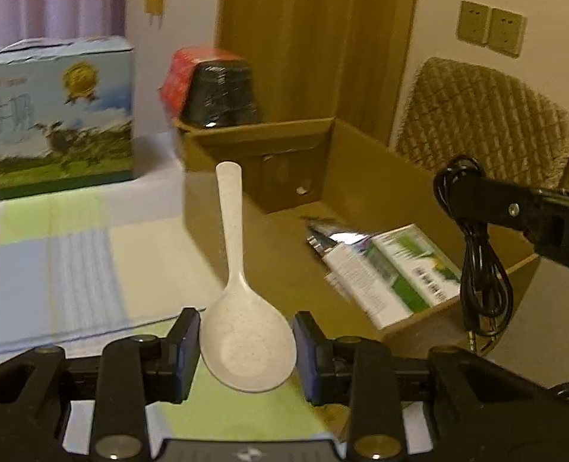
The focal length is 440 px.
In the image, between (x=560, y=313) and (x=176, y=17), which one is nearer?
(x=560, y=313)

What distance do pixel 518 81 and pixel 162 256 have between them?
71.4 cm

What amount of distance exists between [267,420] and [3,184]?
1.545 feet

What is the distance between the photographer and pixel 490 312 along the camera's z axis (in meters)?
0.195

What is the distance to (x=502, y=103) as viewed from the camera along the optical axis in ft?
2.525

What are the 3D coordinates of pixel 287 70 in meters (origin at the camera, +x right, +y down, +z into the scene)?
(0.009, -0.325, 0.859)

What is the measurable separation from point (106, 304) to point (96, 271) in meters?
0.054

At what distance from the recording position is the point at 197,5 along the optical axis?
795 mm

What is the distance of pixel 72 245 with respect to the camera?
485 mm

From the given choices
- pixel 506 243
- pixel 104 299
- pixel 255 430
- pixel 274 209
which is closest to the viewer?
pixel 255 430

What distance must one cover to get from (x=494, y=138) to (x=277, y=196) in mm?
491

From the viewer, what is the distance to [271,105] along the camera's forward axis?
2.901ft

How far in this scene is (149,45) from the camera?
110.2 centimetres

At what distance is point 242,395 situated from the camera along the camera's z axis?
35.6 centimetres

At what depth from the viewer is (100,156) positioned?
22.91 inches

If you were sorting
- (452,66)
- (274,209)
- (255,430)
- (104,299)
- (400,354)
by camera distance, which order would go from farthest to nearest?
(452,66)
(274,209)
(104,299)
(255,430)
(400,354)

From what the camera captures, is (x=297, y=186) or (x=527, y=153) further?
(x=527, y=153)

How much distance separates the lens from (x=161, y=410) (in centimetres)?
32.9

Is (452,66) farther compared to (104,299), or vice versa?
(452,66)

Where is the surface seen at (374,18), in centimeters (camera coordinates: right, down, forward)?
(21.0, -47.5, 90.2)

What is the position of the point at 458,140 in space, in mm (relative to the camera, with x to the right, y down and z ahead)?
(369, -186, 869)

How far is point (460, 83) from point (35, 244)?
2.736ft

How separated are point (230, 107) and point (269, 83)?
293 mm
